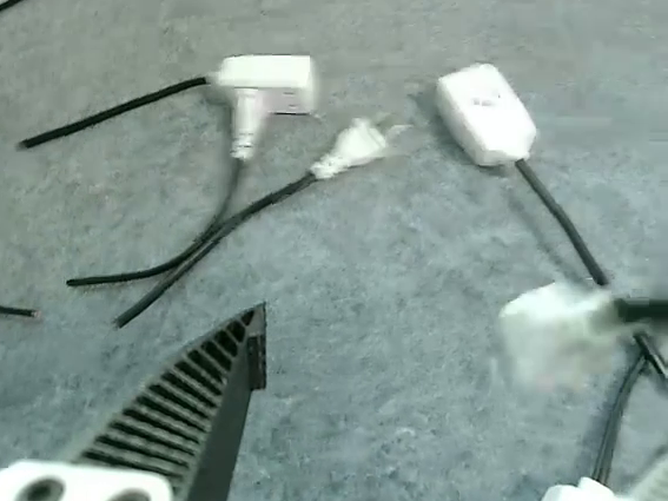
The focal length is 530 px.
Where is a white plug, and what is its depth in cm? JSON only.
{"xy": [485, 117], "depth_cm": 26.5}
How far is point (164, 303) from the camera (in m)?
0.270
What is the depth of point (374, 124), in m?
0.296
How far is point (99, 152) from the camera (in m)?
0.317
